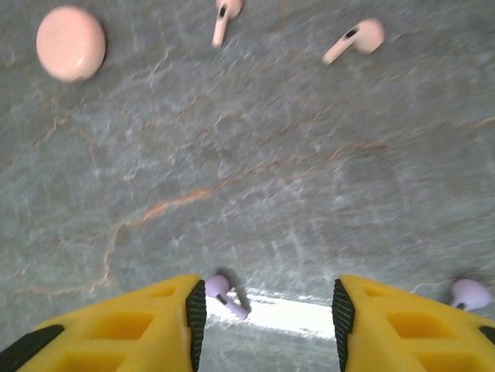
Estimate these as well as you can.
How far does the lilac earbud near [221, 290] sit from the gripper fingertips?
4.7 inches
